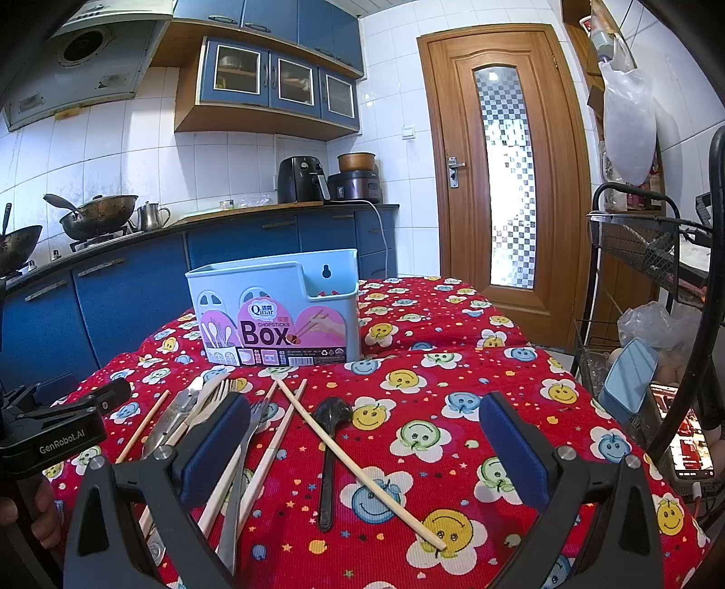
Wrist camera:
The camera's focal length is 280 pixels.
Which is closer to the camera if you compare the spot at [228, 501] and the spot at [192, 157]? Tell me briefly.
Going with the spot at [228, 501].

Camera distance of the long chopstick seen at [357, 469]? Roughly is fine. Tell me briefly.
I'd say 14 cm.

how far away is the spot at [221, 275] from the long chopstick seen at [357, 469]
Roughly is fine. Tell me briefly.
It comes to 22 cm.

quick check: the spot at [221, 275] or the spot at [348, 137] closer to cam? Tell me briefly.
It looks like the spot at [221, 275] is nearer.

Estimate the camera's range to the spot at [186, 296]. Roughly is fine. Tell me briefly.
About 73 cm from the camera.

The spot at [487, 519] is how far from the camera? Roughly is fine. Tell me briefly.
I'd estimate 10 cm.

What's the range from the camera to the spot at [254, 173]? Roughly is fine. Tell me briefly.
I'd estimate 134 cm.

